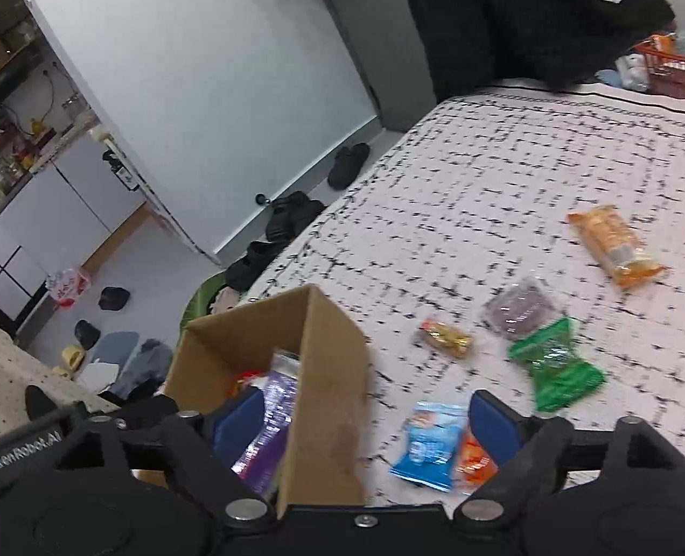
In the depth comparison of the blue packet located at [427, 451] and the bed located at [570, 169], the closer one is the blue packet.
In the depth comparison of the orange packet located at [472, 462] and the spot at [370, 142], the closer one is the orange packet located at [472, 462].
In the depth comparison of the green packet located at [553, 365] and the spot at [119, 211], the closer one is the green packet located at [553, 365].
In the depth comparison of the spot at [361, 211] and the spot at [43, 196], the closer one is the spot at [361, 211].
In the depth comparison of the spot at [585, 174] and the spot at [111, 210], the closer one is the spot at [585, 174].
